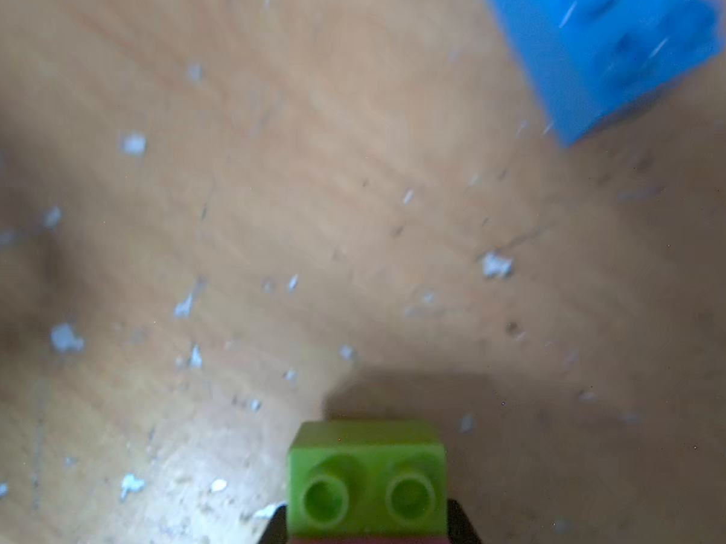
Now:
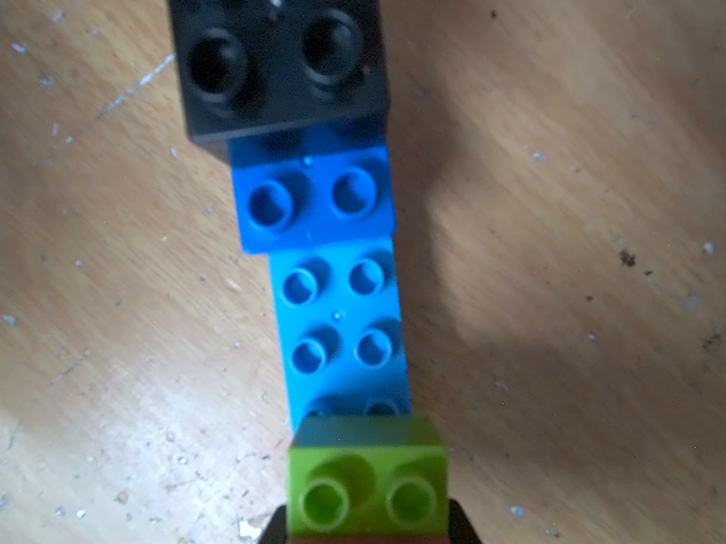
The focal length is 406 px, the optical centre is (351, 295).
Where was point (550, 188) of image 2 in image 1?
out of view
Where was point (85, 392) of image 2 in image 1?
[289, 134]
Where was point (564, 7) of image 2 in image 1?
out of view
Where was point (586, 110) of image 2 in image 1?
out of view
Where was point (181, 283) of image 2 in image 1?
out of view
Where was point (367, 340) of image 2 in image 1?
moved
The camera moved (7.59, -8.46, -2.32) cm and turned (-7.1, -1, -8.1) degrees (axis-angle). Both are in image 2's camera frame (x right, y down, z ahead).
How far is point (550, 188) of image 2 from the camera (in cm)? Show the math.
Match in image 1: out of view, so can't triangulate
Depth ~ 11.7 cm
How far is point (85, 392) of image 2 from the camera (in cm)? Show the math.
Match in image 1: (289, 134)
Lens distortion: small, but non-square pixels can throw off triangulation
Depth ~ 12.8 cm
